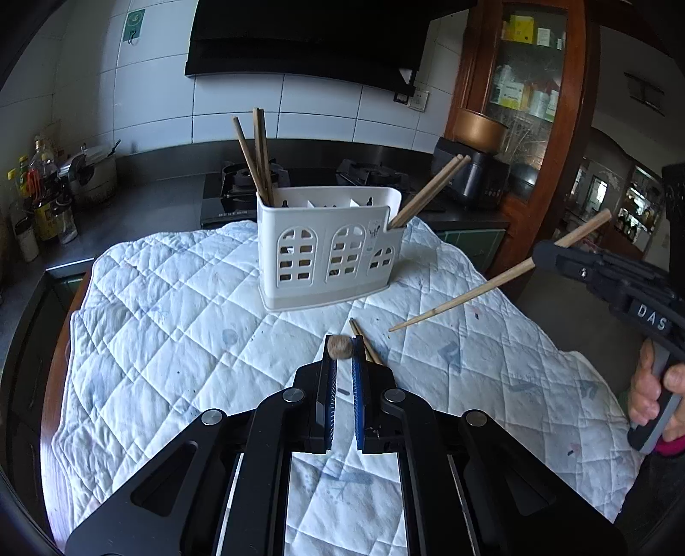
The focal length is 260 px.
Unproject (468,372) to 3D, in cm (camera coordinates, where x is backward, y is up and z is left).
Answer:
(-29.8, -12.3, -15.7)

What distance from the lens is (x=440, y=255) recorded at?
0.525 meters

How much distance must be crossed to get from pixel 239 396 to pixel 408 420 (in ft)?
0.725

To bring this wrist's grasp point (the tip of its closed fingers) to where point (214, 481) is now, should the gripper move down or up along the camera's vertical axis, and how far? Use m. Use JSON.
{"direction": "down", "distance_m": 0.019}

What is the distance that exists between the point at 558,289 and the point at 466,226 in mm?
2228

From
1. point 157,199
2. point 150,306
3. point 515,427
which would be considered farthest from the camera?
point 157,199

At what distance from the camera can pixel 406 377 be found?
0.285 meters

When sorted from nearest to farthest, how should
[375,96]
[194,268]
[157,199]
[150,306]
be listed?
[150,306], [194,268], [157,199], [375,96]

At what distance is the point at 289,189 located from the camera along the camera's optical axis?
0.306m

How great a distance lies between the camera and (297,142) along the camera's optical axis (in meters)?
0.927

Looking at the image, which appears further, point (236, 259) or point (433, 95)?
point (433, 95)

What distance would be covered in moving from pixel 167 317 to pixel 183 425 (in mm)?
156

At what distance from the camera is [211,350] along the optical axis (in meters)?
0.268

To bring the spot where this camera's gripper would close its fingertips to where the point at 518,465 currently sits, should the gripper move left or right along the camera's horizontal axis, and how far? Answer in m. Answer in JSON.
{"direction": "right", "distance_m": 0.046}

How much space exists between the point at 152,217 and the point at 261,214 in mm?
497

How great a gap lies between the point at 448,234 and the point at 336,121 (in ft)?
2.098

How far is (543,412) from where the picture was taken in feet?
0.807

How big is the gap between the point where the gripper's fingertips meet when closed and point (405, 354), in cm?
20.8

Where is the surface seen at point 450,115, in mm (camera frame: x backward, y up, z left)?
(-1112, 840, -546)

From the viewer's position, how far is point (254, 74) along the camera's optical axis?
703 millimetres

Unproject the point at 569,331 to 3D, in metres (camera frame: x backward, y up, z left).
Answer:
(-1.641, -0.476, -1.935)

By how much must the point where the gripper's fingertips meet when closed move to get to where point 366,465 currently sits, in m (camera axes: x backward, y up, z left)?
(-0.066, -0.138, -0.019)

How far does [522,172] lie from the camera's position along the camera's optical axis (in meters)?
0.928

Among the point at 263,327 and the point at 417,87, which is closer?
the point at 263,327

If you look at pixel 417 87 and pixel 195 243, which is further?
pixel 417 87

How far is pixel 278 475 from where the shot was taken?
0.048 m

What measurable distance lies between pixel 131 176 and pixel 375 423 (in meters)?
1.086
